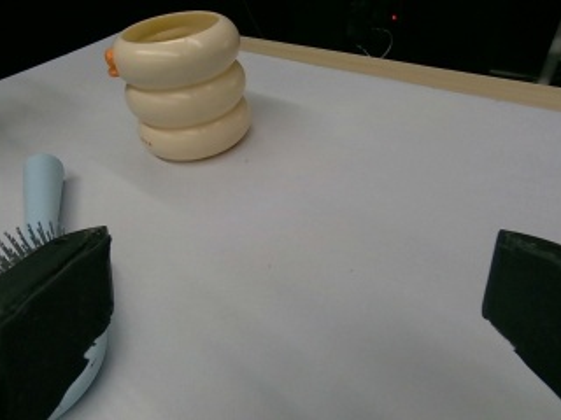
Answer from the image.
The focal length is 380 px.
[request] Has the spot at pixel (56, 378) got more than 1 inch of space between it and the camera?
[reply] yes
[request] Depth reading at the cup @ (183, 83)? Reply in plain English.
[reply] Roughly 10.9 inches from the viewpoint.
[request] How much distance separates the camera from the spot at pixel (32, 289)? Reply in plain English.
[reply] Roughly 2.3 inches.
